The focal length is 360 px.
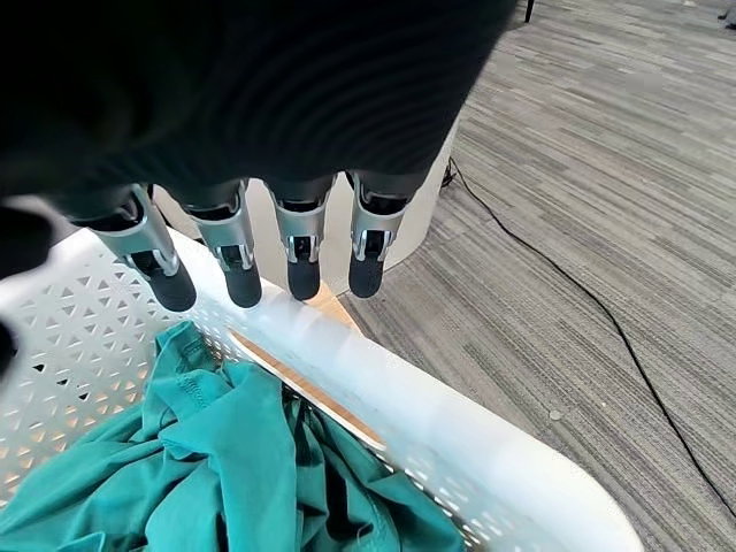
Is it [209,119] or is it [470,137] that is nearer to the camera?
[209,119]

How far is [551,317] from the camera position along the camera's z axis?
744mm

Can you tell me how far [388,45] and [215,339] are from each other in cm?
22.8

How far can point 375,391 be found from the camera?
0.13 meters

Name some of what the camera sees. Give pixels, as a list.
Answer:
- teal cloth (217, 460)

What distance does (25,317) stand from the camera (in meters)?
0.22

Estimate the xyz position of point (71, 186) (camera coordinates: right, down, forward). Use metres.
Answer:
(-0.048, -0.019, 0.063)

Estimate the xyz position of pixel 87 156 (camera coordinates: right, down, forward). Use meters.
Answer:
(-0.040, -0.021, 0.056)

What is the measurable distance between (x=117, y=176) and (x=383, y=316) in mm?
775

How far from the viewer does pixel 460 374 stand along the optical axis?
72.4 centimetres

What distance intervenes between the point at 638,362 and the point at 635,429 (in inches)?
4.92

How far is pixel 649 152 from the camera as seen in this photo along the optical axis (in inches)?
35.88

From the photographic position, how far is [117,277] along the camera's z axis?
243 mm

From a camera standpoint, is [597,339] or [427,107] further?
[597,339]

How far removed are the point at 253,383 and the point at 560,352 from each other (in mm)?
663

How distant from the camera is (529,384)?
2.255 ft

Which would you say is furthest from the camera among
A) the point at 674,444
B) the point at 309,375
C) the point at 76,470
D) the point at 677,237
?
the point at 677,237

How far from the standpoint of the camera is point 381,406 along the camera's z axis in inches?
5.12
